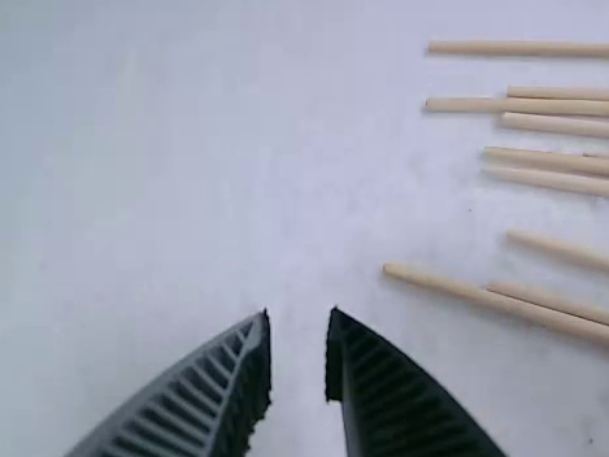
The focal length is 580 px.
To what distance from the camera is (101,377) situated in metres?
0.23

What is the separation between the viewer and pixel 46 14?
0.40m

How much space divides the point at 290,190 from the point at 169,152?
0.241 feet

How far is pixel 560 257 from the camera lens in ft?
0.69

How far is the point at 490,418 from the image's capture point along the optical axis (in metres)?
0.19

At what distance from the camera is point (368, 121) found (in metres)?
0.27

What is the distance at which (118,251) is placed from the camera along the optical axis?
0.875 feet

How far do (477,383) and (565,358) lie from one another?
1.13 inches

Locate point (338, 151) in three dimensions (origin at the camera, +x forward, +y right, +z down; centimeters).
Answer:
(26.3, 1.5, -3.5)

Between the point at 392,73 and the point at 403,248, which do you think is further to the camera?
the point at 392,73

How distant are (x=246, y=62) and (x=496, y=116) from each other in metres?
0.14

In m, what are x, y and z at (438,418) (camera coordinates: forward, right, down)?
(0.098, 0.022, 0.032)

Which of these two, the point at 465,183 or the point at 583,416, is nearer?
the point at 583,416

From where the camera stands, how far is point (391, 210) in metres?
0.24

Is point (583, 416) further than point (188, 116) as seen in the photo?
No

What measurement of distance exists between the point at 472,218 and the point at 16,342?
0.650 ft

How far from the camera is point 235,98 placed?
0.30 m

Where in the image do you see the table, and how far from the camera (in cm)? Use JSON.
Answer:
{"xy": [82, 103], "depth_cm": 33.5}
